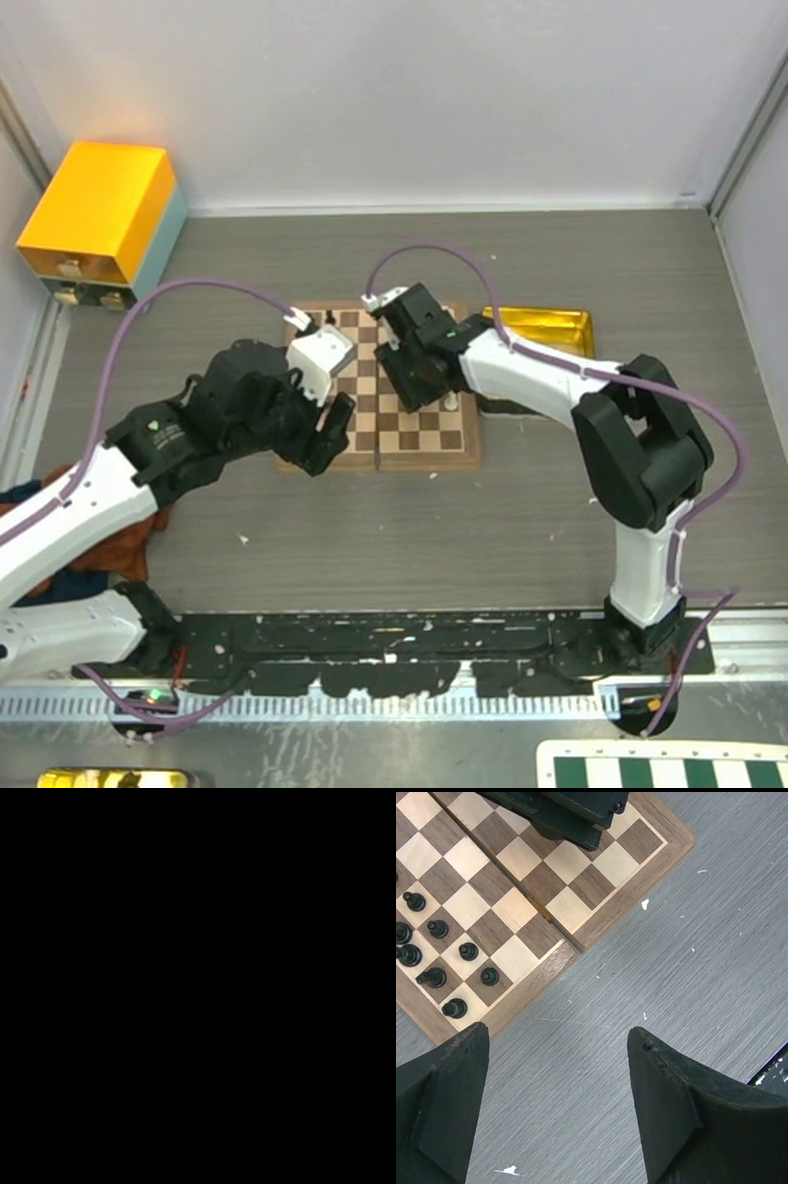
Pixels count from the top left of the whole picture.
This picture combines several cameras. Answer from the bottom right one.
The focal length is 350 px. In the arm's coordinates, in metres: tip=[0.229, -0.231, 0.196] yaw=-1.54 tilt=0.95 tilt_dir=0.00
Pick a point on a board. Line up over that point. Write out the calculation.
Board: pixel (487, 899)
Spot straight below the gripper: (553, 1024)
Gap right in the picture ≈ -0.058 m
Gap up in the picture ≈ 0.109 m
Picture right, in the arm's axes = (cos(yaw), sin(yaw)) = (cos(-1.54), sin(-1.54)) = (0.031, -1.000)
Picture up, in the arm's axes = (-sin(yaw), cos(yaw)) = (1.000, 0.031)
Move = gap right × picture right + gap up × picture up = -0.058 × (0.031, -1.000) + 0.109 × (1.000, 0.031) = (0.107, 0.061) m
New position = tip + move = (0.229, -0.231) + (0.107, 0.061) = (0.336, -0.170) m
Length of the move = √(0.107² + 0.061²) = 0.123 m
Already lined up (within 0.02 m)? 0.123 ≥ 0.02, so no
